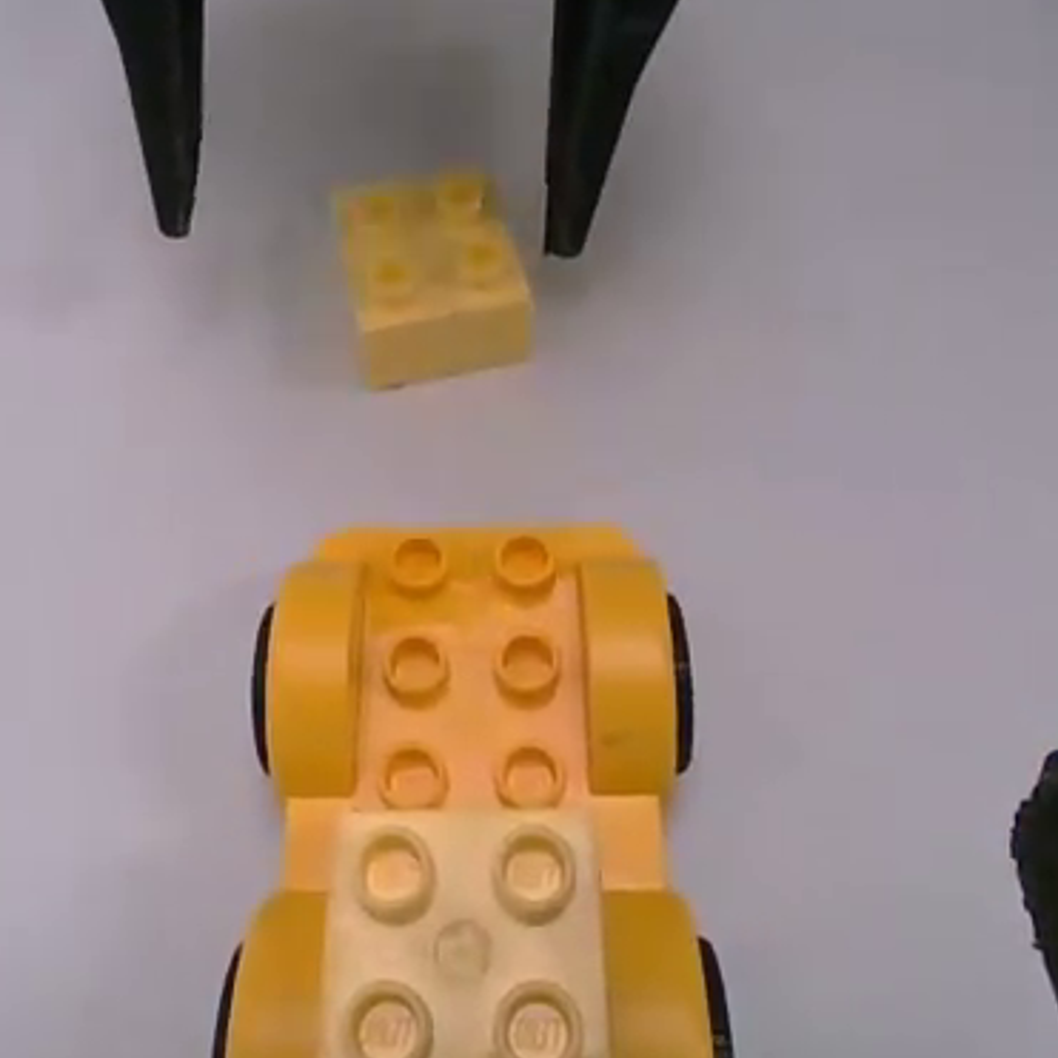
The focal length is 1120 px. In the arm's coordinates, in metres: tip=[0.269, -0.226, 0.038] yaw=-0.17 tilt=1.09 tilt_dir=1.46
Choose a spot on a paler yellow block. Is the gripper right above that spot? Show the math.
Paler yellow block: pixel (463, 948)
Where the gripper would land: (506, 912)
Gap right in the picture ≈ -0.004 m
Gap up in the picture ≈ -0.004 m
Picture right, in the arm's axes = (cos(yaw), sin(yaw)) = (cos(-0.17), sin(-0.17)) = (0.986, -0.169)
Picture up, in the arm's axes = (-sin(yaw), cos(yaw)) = (0.169, 0.986)
Move = gap right * picture right + gap up * picture up = -0.004 * (0.986, -0.169) + (-0.004) * (0.169, 0.986) = (-0.005, -0.003) m
New position = tip + move = (0.269, -0.226) + (-0.005, -0.003) = (0.264, -0.229) m
Length of the move = sqrt((-0.005)^2 + (-0.003)^2) = 0.006 m
Lined up (within 0.02 m)? 0.006 < 0.02, so yes
